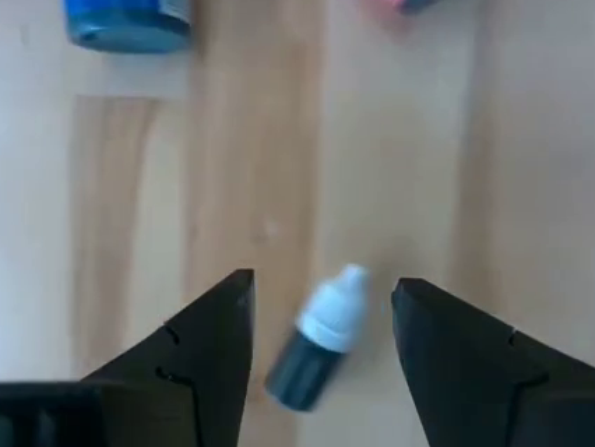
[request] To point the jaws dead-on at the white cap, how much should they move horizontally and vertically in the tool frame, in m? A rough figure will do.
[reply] Pointing the fingers straight at the white cap calls for a shift of 0.00 metres to the right and 0.02 metres down.
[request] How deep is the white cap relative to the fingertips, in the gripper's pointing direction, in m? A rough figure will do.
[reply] Only counting the approach direction, the white cap is forward of the fingertip plane by 0.02 metres.
